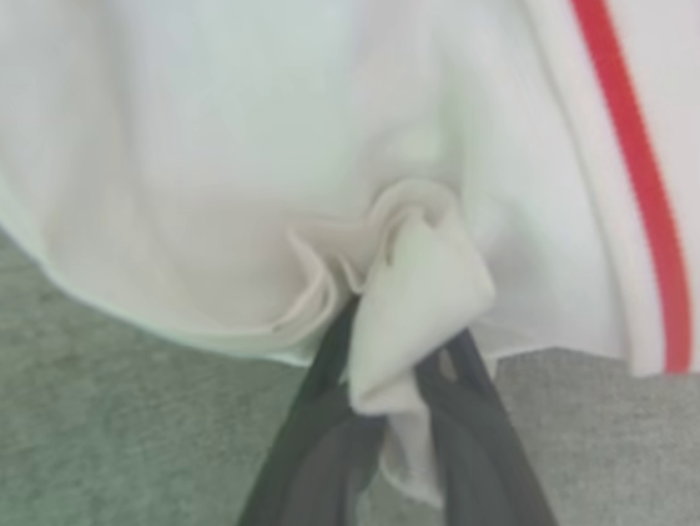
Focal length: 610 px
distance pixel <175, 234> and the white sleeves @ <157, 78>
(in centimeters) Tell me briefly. From pixel <175, 234> to the white sleeves @ <157, 78> it is 1.9 cm.
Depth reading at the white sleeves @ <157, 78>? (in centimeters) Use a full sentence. From where the picture was taken, the white sleeves @ <157, 78> are about 7.2 cm away.
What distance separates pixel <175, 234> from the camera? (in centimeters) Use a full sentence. From the look of it, pixel <175, 234> is 7.9 cm from the camera.
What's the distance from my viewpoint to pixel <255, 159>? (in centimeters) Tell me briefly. Pixel <255, 159> appears at a camera distance of 7.7 cm.
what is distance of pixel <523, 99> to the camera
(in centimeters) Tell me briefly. Looking through the camera, pixel <523, 99> is about 7.6 cm away.
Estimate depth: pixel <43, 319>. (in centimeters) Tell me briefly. The camera sees pixel <43, 319> at a depth of 8.1 cm.
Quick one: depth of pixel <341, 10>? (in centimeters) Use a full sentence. From the look of it, pixel <341, 10> is 7.1 cm from the camera.
